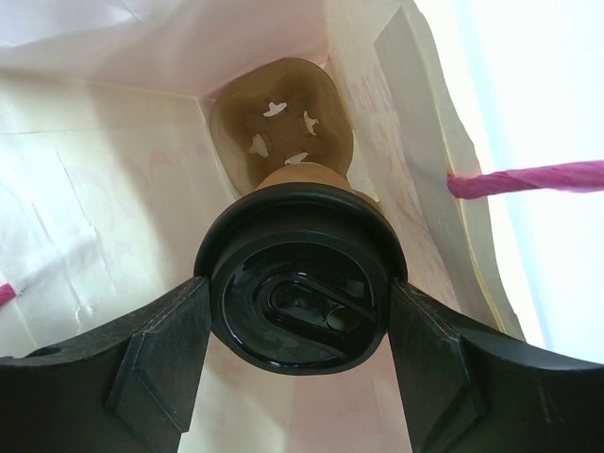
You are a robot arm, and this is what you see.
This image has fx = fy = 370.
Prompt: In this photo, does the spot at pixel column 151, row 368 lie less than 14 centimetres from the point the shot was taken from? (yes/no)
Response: Yes

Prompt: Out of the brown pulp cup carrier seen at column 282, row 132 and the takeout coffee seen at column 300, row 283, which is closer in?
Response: takeout coffee

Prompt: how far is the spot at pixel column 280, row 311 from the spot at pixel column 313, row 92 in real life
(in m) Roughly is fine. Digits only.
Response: 0.19

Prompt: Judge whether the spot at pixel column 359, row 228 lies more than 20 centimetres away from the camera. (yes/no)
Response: No

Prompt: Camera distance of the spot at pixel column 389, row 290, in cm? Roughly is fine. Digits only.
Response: 13

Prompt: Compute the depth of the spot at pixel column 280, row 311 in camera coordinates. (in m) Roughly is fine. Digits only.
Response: 0.14

